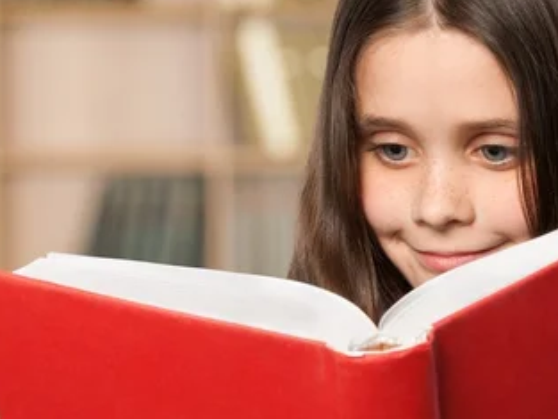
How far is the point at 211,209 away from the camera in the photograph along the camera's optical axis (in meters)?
3.81

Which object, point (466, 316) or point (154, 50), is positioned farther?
point (154, 50)

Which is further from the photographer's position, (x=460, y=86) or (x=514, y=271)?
(x=460, y=86)

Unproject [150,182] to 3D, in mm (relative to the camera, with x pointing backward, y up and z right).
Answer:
(-3778, 69, -333)

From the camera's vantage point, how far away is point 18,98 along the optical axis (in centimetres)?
403

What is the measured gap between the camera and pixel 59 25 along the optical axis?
4021 millimetres

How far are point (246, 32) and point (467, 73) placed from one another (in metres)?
2.68

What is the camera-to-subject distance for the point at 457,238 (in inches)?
43.4

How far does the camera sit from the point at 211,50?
398 centimetres

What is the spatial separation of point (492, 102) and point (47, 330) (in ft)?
1.20

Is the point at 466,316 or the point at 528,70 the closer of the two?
the point at 466,316

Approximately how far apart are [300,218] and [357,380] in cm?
54

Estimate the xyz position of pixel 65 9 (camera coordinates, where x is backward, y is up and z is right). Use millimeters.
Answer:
(-3783, 519, -555)

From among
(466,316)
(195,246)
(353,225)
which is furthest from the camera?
(195,246)

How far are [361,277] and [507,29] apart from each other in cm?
30

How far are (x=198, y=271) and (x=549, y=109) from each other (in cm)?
33

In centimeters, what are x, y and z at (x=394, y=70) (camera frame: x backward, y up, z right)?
(-110, 11, 9)

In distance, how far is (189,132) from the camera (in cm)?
402

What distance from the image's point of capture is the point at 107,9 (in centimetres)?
379

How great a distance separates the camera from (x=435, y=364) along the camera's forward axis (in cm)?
80

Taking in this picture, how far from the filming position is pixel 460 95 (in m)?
1.06

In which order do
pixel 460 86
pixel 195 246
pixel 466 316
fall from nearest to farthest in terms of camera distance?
1. pixel 466 316
2. pixel 460 86
3. pixel 195 246

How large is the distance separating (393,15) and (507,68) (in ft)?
0.35
